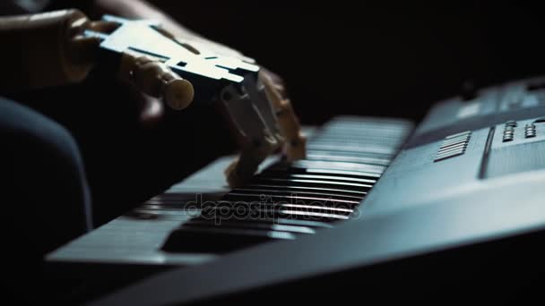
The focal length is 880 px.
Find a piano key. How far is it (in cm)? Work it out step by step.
Position in the image: (270, 213)
Endpoints: (203, 209), (349, 215)
Span in pixels = √((349 − 203)² + (215 − 209)²) = 146 px
Actual span ≈ 8.5 cm
Depth = focal length × actual span ÷ span in pixels = 880 × 8.5 ÷ 146 = 51.2 cm
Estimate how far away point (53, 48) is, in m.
0.54
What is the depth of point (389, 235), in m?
0.40
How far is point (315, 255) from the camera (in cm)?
40.2
